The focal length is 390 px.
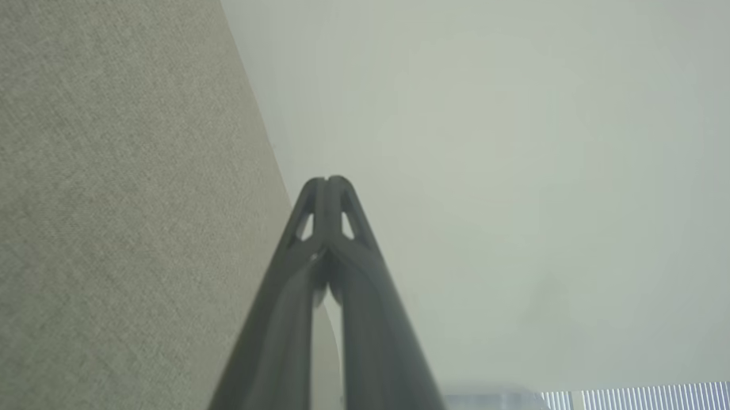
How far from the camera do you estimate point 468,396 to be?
4.002 feet

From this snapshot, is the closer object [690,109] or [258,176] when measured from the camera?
[258,176]

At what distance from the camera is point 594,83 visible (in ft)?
1.998

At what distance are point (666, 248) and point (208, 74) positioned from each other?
0.940 meters

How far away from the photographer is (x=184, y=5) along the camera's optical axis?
271 millimetres

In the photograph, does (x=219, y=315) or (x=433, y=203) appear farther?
(x=433, y=203)

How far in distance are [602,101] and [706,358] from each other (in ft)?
3.026

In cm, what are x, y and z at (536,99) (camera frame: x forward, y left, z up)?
(62.8, -27.7, 17.2)

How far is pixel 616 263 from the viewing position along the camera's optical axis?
0.869 meters

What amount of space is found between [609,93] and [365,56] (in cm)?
39.5

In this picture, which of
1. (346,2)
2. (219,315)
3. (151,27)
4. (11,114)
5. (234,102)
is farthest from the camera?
(346,2)

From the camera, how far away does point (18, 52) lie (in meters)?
0.141

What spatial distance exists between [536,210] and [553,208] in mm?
32

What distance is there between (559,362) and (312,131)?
3.121 ft

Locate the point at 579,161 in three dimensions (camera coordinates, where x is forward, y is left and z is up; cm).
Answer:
(70.4, -37.8, 7.8)

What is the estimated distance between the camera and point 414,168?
72.1 cm

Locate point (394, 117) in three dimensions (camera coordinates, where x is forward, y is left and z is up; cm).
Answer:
(65.1, -4.9, 14.9)

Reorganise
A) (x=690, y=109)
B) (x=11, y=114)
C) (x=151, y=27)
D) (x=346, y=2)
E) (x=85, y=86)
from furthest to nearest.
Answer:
(x=690, y=109)
(x=346, y=2)
(x=151, y=27)
(x=85, y=86)
(x=11, y=114)

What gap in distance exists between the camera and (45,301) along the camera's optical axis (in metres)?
0.154

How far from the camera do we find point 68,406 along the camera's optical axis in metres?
0.165

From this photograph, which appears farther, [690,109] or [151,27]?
[690,109]

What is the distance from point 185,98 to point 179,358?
170 millimetres

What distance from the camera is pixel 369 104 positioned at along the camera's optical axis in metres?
0.635
